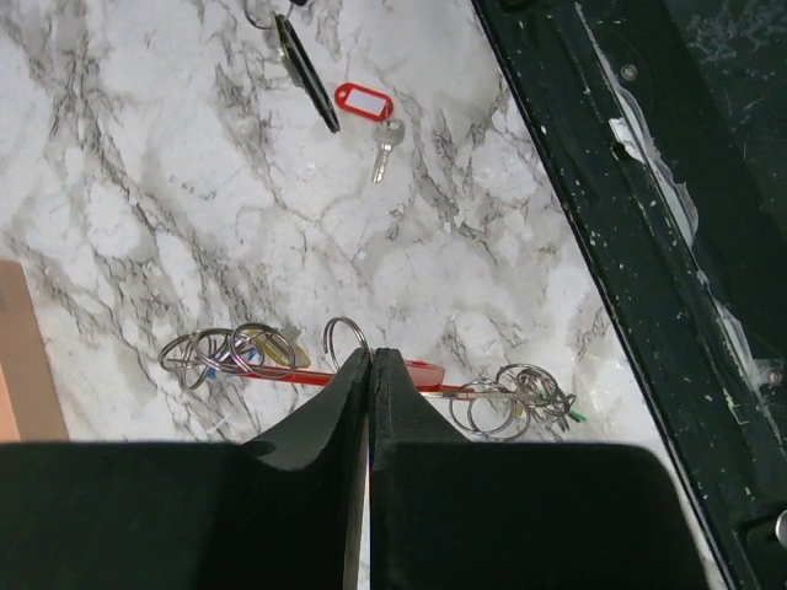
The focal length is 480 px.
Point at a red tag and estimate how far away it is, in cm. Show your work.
Pixel: (357, 98)
Opposite edges: (336, 92), (392, 111)
Size in the image = sqrt((392 - 336)^2 + (111 - 92)^2) = 59 px
Physical size ≈ 4.8 cm
Depth = focal length * physical size / size in the image = 480 * 4.8 / 59 = 39.1 cm
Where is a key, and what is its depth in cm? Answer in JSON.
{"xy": [389, 134], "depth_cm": 37.1}
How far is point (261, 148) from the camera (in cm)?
38.0
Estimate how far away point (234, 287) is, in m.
0.373
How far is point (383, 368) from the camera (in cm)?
12.2
